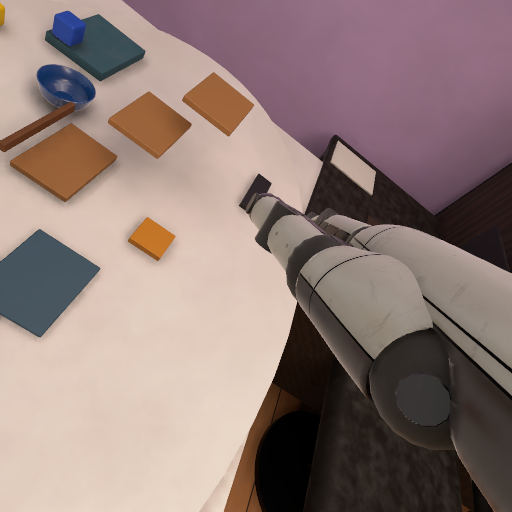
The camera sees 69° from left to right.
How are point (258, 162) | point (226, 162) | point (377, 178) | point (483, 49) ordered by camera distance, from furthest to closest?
point (377, 178), point (483, 49), point (258, 162), point (226, 162)

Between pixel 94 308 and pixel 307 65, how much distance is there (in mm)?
1366

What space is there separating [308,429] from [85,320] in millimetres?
1303

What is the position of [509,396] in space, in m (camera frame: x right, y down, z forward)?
(0.050, 0.027, 0.073)

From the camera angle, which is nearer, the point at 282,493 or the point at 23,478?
the point at 23,478

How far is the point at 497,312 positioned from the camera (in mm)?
86

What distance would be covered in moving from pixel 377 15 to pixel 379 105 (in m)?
0.33

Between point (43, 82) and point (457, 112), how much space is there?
1.47 metres

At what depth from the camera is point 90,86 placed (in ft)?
2.89

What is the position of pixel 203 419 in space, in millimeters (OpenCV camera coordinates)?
(-93, 290, 664)

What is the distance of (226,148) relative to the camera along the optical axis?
111.5 centimetres

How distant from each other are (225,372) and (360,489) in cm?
63.2

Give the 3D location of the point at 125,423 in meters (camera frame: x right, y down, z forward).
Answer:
(-0.208, 0.266, 0.595)

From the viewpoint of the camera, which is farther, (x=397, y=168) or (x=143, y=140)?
(x=397, y=168)

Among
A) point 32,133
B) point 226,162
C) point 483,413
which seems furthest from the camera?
point 226,162

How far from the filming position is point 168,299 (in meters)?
0.75

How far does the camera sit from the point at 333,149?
1.56m

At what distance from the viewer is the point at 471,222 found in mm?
1534

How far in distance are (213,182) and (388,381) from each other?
94.9 cm

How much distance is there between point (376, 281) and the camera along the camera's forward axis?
0.12 m

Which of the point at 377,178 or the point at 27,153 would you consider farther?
the point at 377,178

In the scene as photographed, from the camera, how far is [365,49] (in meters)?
1.47

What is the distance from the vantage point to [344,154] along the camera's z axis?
1571 millimetres
